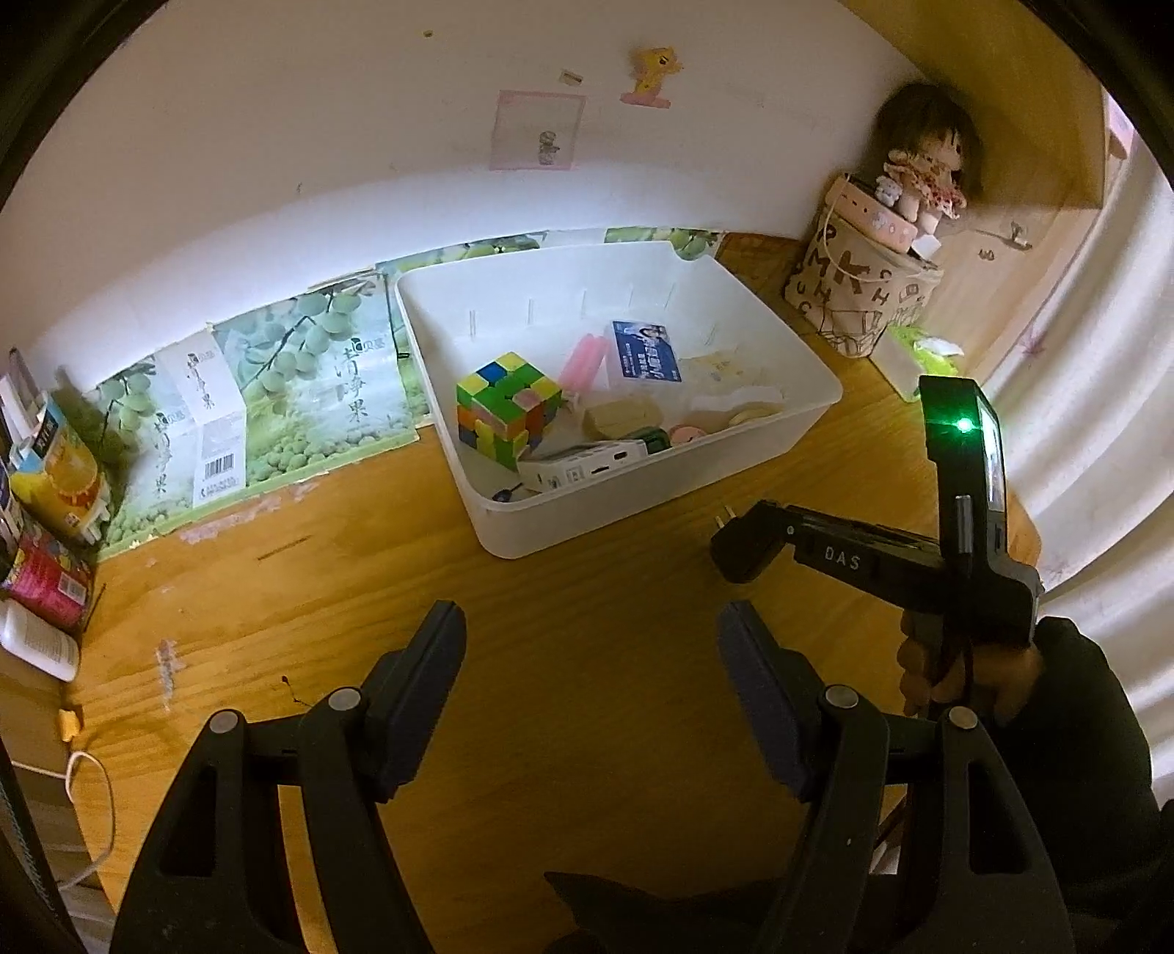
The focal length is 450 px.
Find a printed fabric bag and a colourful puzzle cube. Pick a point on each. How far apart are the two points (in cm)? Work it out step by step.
Printed fabric bag: at (859, 293), depth ≈ 45.3 cm
Colourful puzzle cube: at (506, 409), depth ≈ 29.4 cm
Gap across the image ≈ 43.9 cm
Depth gap = 45.3 − 29.4 = 15.9 cm
Straight-line distance = √(gap across the image² + depth gap²) = √(43.9² + 15.9²) = 46.7 cm
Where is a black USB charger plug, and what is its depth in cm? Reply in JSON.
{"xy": [745, 548], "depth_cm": 27.8}
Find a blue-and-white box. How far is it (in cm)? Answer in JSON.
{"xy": [644, 353], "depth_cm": 38.1}
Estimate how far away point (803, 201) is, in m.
0.437
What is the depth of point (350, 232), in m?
0.264
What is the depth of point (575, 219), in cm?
35.4
